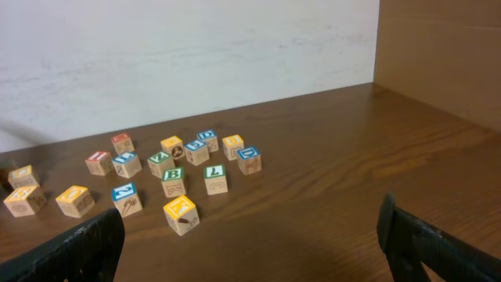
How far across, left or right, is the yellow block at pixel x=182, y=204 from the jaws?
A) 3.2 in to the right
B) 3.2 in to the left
B) 3.2 in to the left
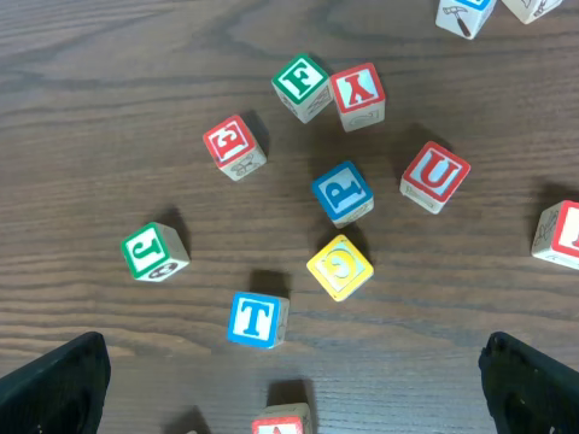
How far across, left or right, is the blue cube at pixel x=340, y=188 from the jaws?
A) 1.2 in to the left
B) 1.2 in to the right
B) 1.2 in to the right
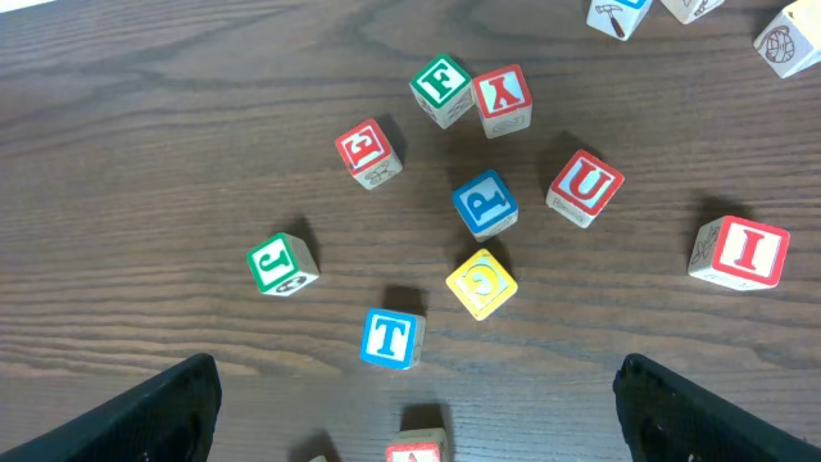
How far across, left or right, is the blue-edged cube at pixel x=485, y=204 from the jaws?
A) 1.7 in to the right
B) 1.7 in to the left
A) 1.7 in to the right
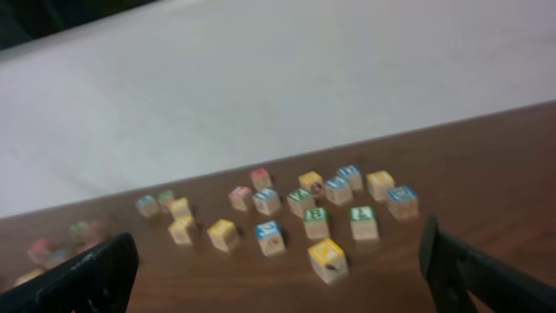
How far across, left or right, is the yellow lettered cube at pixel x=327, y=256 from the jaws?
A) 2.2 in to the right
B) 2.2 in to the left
A) 2.2 in to the right
